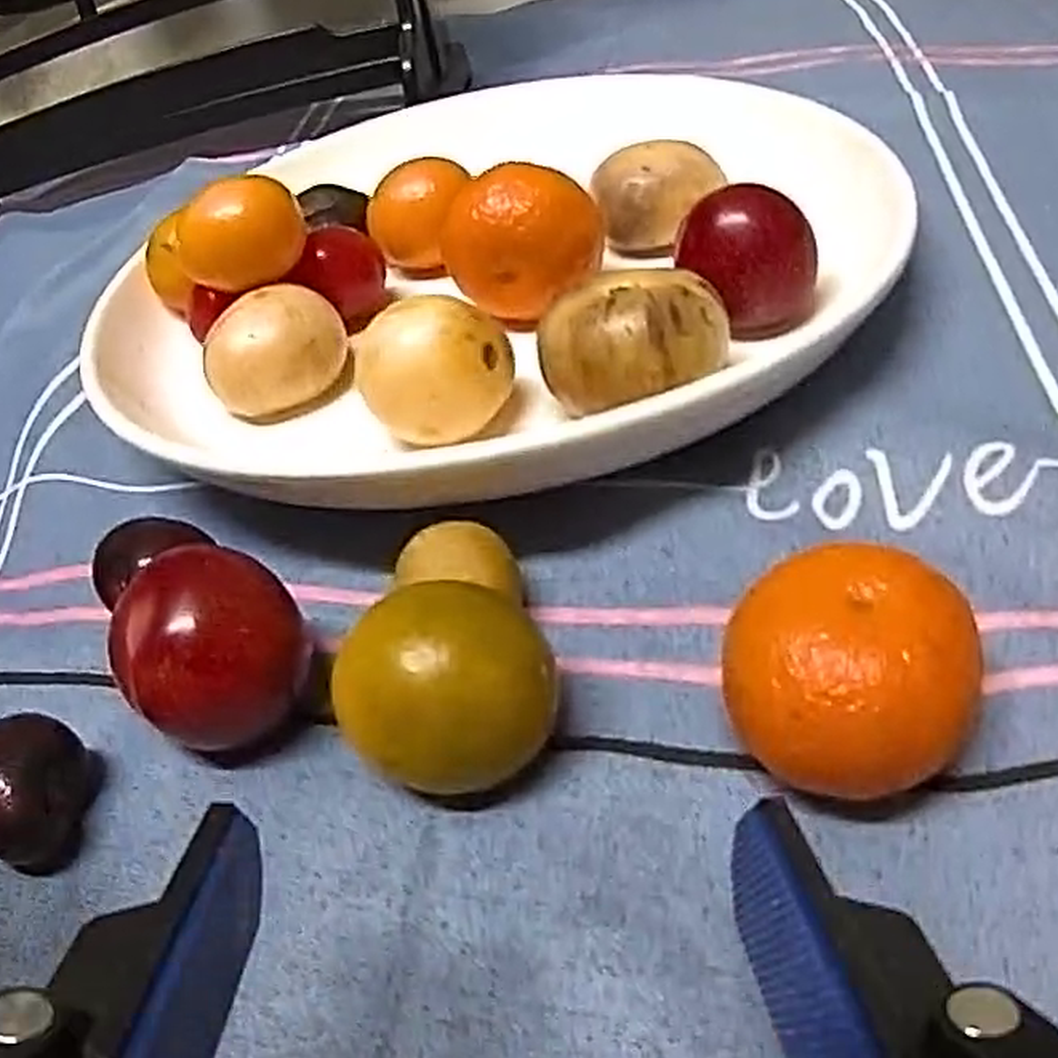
Question: To touch the red fruit at (x=741, y=239) and then the yellow-green fruit at (x=439, y=687), should the gripper travel to the right or left?
Answer: left

Question: After turning the image 90 degrees counterclockwise, is the yellow-green fruit at (x=439, y=687) below or above the orange fruit at (x=849, y=650)?
Answer: below

